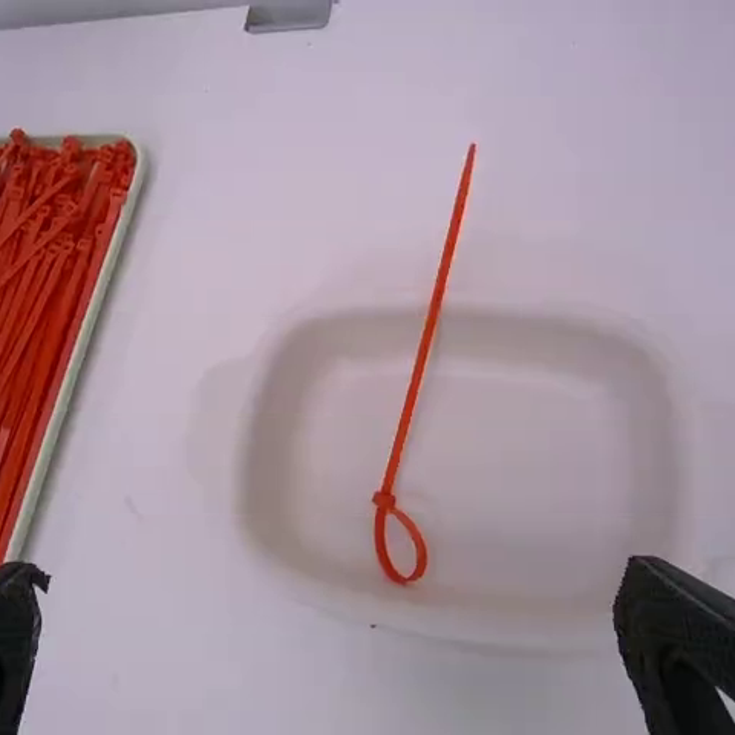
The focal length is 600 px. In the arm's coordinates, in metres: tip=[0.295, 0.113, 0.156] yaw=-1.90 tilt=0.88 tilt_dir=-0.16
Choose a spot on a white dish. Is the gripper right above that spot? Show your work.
White dish: at (634, 460)
Spot straight below the gripper: (419, 618)
Offset right in the picture ~ 0.098 m
Offset up in the picture ~ 0.064 m
Picture right, in the arm's axes = (cos(yaw), sin(yaw)) = (cos(-1.90), sin(-1.90)) = (-0.323, -0.946)
Picture up, in the arm's axes = (-sin(yaw), cos(yaw)) = (0.946, -0.323)
Move = offset right * picture right + offset up * picture up = 0.098 * (-0.323, -0.946) + 0.064 * (0.946, -0.323) = (0.029, -0.113) m
Goal = tip + move = (0.295, 0.113) + (0.029, -0.113) = (0.324, 0.000) m
Length of the move = sqrt(0.029**2 + (-0.113)**2) = 0.117 m
Lined up (within 0.02 m)? 0.117 >= 0.02, so no
